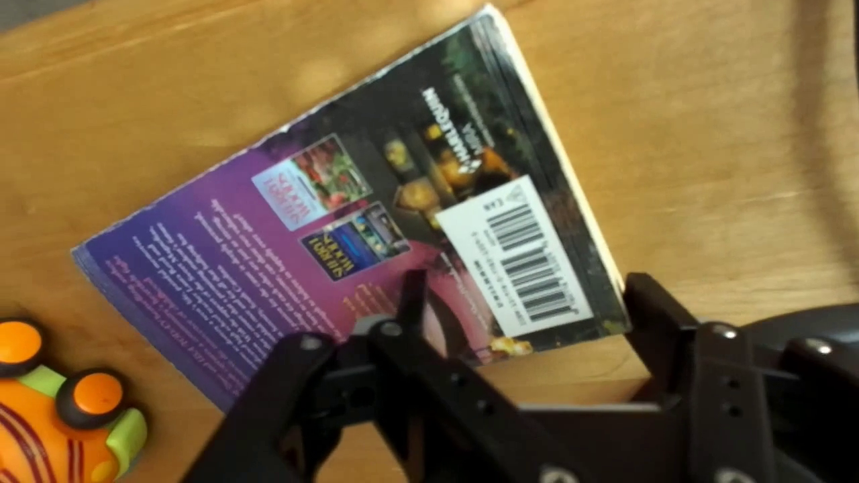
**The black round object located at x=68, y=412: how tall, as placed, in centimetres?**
The black round object located at x=68, y=412 stands 3 centimeters high.

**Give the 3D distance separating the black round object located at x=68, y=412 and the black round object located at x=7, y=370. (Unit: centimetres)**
The Euclidean distance from the black round object located at x=68, y=412 to the black round object located at x=7, y=370 measures 3 centimeters.

